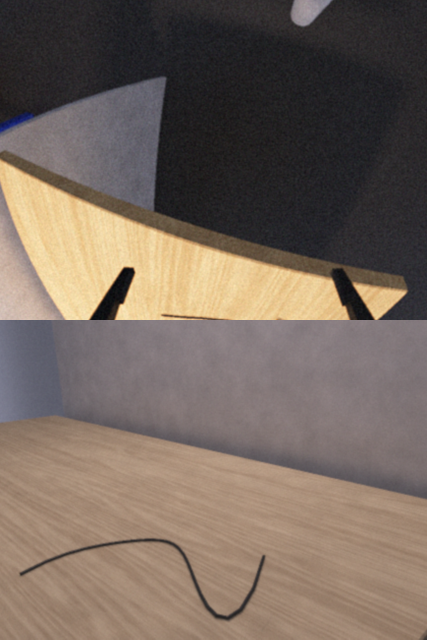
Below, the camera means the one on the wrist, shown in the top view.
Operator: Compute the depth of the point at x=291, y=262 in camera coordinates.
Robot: The distance from the camera to the point at x=291, y=262 is 24.8 cm.
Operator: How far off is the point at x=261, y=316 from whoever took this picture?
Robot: Measured from the camera, the point at x=261, y=316 is 28.6 cm away.
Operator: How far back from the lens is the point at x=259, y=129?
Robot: The estimated depth of the point at x=259, y=129 from the camera is 104.3 cm.
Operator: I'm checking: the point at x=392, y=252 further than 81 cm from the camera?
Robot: Yes
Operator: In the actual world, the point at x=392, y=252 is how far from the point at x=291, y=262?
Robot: Taking depth into account, the point at x=392, y=252 and the point at x=291, y=262 are 136.7 cm apart.
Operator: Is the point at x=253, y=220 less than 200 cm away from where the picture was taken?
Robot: Yes
